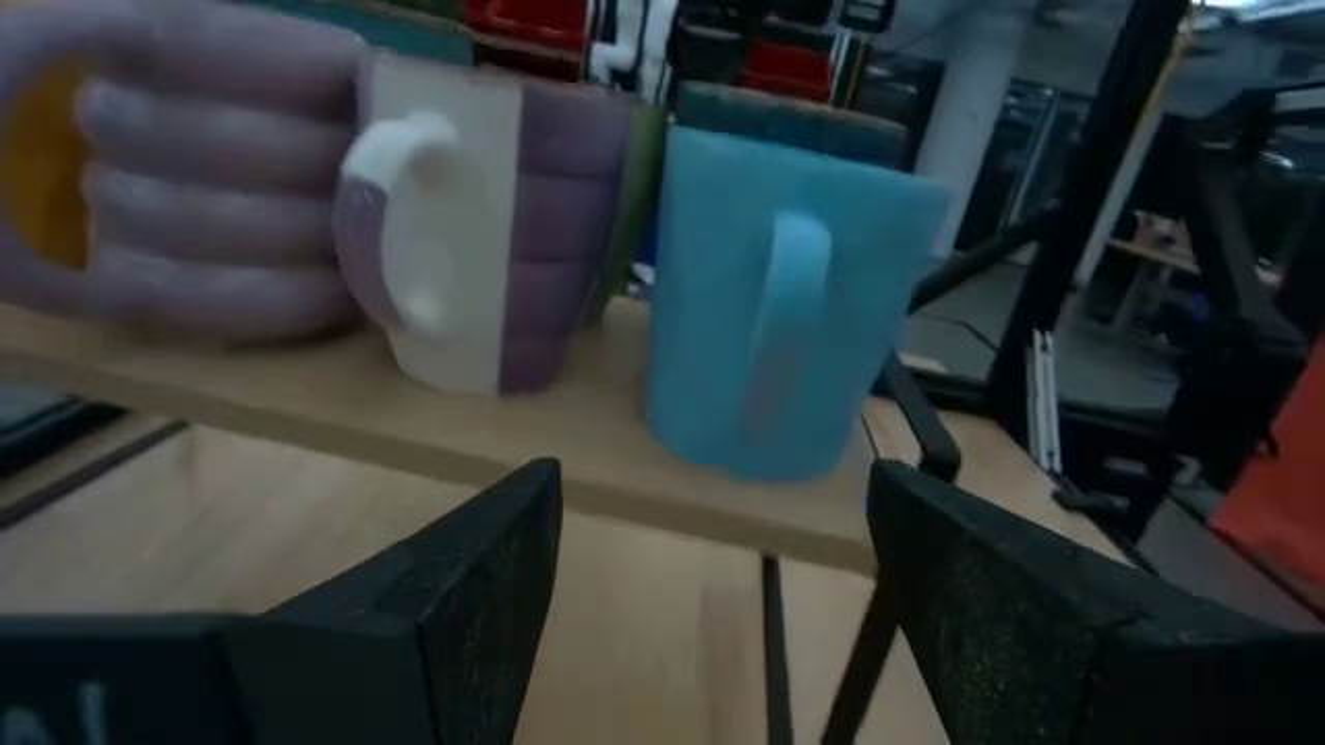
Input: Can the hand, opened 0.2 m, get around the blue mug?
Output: Yes.
